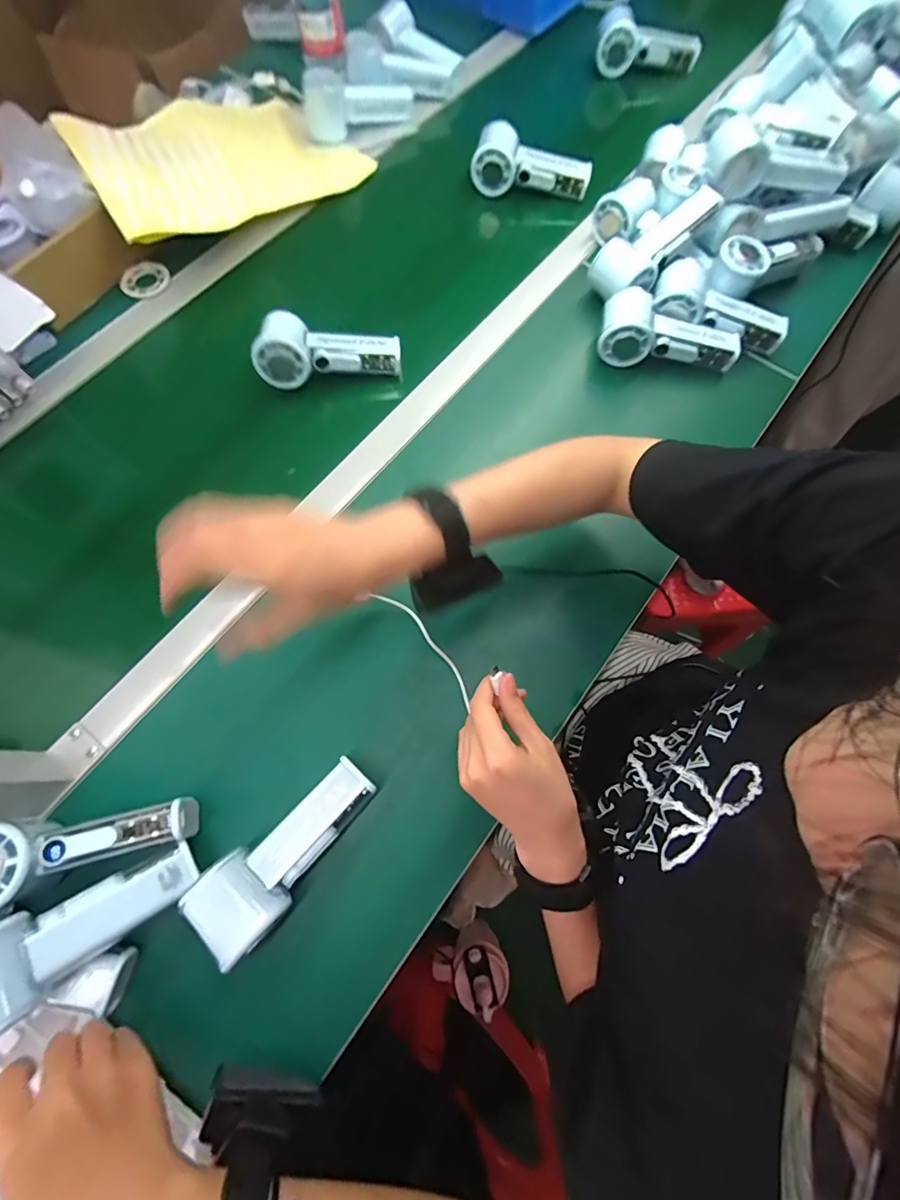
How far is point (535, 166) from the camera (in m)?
0.601
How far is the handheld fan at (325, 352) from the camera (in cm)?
52.6
